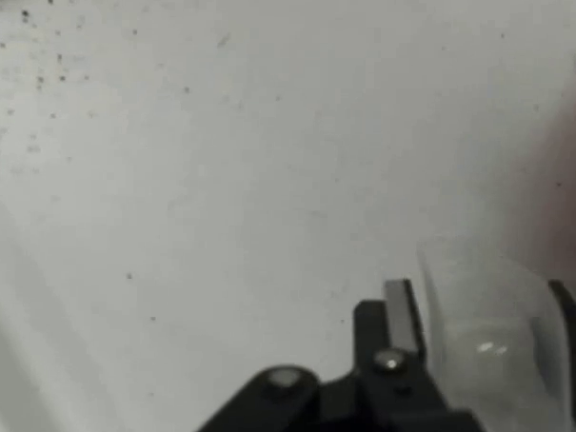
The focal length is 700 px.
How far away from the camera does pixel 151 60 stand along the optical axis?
0.224 meters

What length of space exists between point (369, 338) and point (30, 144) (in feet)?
0.460

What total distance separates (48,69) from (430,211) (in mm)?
127

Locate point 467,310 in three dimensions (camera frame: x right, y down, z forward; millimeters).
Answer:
(43, 22, 162)

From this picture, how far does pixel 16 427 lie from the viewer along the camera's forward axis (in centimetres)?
21.8

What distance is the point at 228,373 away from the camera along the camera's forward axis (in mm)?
227

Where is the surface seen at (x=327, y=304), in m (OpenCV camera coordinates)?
(0.013, 0.028, 0.223)

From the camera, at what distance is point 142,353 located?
229 millimetres

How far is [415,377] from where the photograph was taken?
0.120m

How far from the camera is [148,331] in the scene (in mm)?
228

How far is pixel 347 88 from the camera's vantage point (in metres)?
0.220

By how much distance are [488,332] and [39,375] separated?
0.148 metres

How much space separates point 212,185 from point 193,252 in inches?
0.88

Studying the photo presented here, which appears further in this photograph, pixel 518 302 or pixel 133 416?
pixel 133 416

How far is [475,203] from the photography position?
0.218 metres

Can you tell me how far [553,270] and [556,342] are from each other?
0.068m

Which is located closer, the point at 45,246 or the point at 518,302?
the point at 518,302

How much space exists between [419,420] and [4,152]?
0.573 ft

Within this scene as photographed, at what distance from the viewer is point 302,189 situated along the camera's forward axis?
222mm

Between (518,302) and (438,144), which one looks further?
(438,144)

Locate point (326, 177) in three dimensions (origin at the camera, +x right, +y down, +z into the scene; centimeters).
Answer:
(1.2, -1.2, 22.2)
